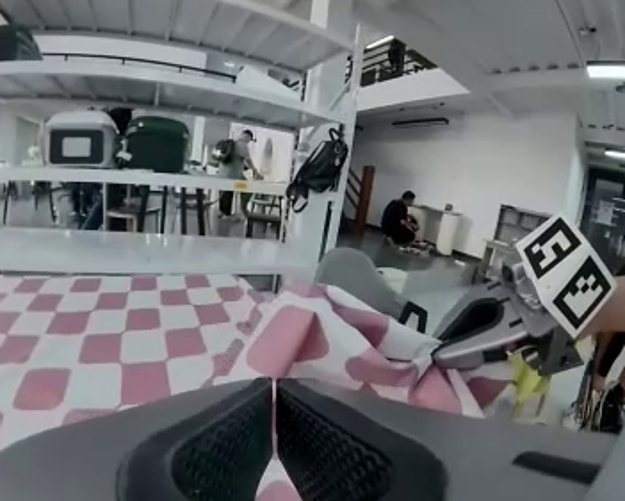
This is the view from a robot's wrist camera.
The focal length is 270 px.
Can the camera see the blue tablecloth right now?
nope
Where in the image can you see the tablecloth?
x=56, y=364
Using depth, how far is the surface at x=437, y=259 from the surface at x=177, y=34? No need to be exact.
around 419 cm
